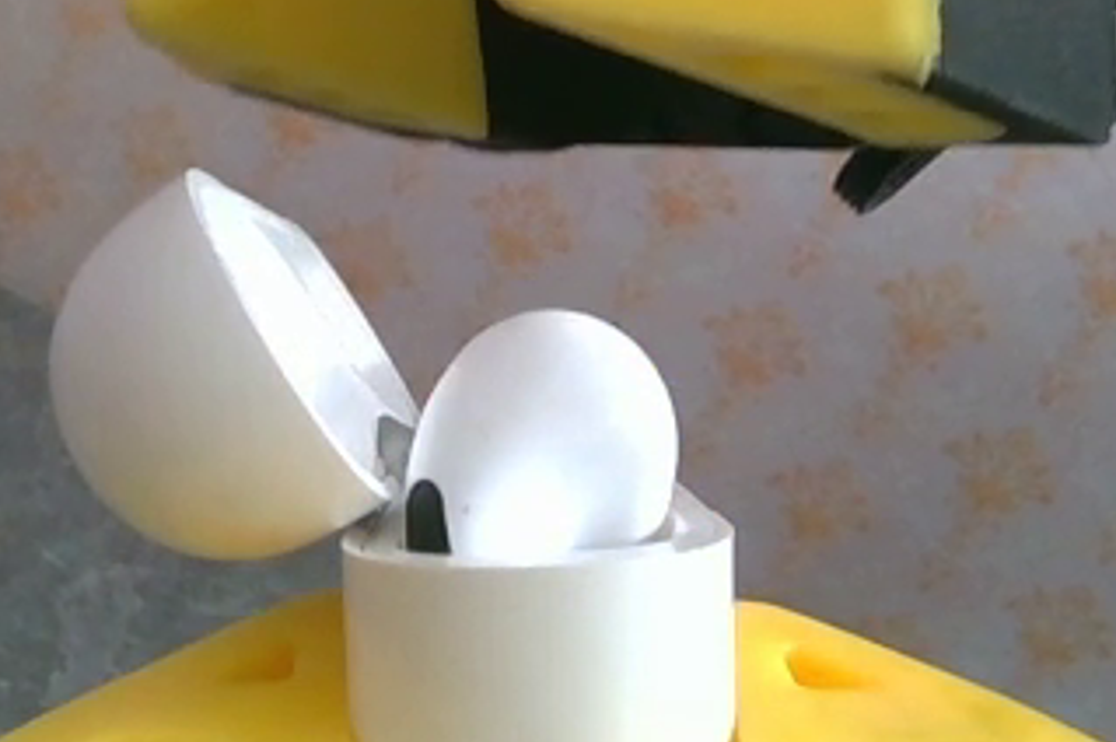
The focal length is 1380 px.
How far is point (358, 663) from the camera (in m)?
0.071
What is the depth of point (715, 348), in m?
0.740
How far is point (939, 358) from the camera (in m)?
0.713
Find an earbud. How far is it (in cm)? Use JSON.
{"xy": [551, 421], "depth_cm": 7.3}
